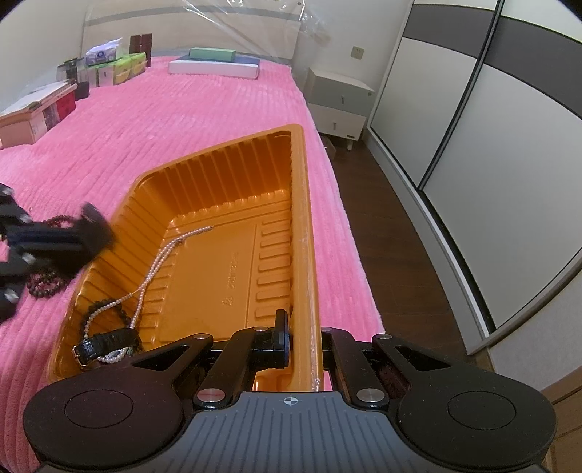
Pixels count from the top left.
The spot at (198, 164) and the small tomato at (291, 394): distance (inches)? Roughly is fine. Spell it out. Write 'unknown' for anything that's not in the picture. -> unknown
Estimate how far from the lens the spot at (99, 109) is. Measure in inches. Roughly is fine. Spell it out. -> Twenty-one inches
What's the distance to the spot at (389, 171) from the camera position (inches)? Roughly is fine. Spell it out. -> Sixty-three inches
